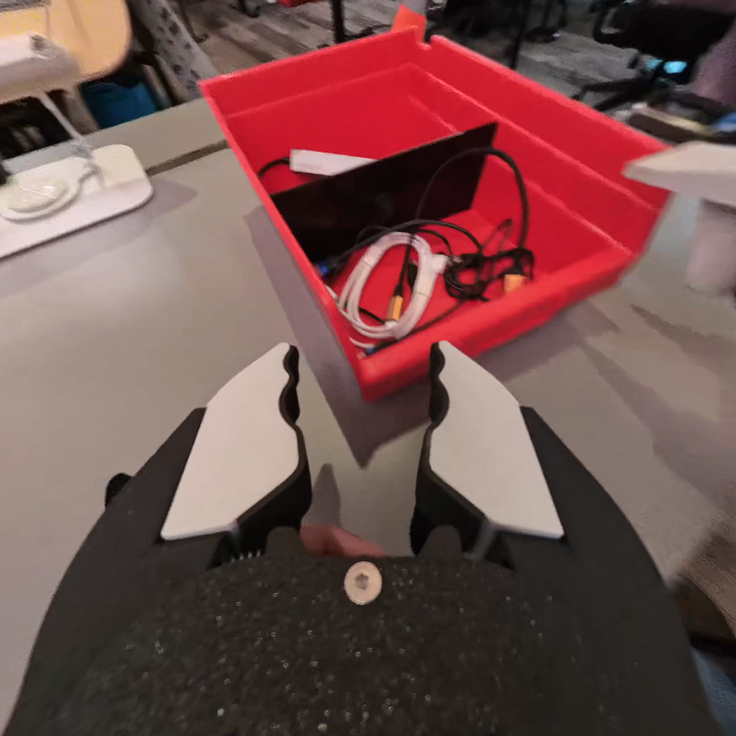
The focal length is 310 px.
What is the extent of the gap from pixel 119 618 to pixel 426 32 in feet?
11.58

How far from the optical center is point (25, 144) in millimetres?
1466

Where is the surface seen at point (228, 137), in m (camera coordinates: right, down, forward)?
(-0.094, -0.156, 0.209)

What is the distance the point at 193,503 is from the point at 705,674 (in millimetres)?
248

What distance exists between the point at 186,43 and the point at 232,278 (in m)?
2.17

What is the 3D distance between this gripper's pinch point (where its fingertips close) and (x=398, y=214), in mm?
187

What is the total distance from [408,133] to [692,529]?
0.42 meters

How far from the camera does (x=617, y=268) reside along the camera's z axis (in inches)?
7.83

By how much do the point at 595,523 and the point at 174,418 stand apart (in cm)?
24.1

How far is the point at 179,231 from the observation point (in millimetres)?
325

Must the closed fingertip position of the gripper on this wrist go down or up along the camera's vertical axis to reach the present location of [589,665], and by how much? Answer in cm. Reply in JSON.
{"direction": "down", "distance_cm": 4.9}

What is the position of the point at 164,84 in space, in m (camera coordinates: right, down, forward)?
(-1.192, -1.659, 1.807)

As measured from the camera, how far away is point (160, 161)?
1.313ft

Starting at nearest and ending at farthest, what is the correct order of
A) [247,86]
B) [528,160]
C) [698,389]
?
[698,389] < [528,160] < [247,86]

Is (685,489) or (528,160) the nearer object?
(685,489)

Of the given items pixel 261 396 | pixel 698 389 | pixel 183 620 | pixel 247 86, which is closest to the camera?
pixel 183 620

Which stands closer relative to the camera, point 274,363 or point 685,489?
point 274,363

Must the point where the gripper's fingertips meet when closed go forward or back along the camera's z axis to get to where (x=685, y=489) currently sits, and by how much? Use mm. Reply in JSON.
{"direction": "forward", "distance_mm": 34}

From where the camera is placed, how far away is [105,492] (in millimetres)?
193

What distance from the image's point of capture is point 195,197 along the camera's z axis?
13.97 inches

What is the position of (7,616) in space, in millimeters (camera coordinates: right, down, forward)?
(-194, 134, 167)

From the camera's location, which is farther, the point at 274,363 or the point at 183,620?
the point at 274,363

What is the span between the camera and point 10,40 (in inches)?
8.81

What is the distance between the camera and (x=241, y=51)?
2.52 m

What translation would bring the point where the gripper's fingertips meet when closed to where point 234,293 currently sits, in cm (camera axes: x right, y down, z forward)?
(-11.8, -5.7, 13.3)

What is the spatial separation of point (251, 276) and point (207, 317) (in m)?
0.06

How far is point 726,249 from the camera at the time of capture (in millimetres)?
144
